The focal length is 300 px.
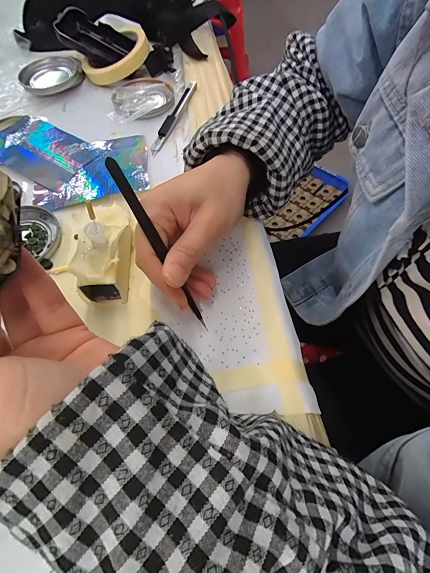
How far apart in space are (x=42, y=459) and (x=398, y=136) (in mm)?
263

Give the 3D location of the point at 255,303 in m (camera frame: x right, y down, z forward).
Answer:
(0.033, 0.014, 0.246)

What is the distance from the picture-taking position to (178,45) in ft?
1.532

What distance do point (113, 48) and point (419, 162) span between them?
472mm

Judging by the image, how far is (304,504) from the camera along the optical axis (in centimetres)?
11.8

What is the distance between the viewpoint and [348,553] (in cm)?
11.9

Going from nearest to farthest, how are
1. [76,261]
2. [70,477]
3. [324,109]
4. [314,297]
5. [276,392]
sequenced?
1. [70,477]
2. [276,392]
3. [76,261]
4. [324,109]
5. [314,297]

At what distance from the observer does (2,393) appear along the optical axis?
0.093m

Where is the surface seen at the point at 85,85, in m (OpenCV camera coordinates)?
(-0.181, -0.279, 0.420)

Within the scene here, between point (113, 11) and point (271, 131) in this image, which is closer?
point (271, 131)

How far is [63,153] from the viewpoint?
346mm

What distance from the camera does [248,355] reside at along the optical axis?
0.736 ft

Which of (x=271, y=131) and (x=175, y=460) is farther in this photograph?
(x=271, y=131)

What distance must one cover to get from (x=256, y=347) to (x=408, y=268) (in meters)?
0.117

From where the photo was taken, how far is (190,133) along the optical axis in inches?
14.38

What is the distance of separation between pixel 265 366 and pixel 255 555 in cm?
13.5

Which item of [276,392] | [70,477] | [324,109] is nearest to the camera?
[70,477]

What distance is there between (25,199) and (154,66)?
266 millimetres

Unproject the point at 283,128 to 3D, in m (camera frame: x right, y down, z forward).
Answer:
(0.060, -0.139, 0.265)

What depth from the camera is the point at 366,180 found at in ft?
0.773

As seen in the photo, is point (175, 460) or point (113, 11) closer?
point (175, 460)

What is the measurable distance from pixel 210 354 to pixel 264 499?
5.02 inches

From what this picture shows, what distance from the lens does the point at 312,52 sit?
1.020 feet
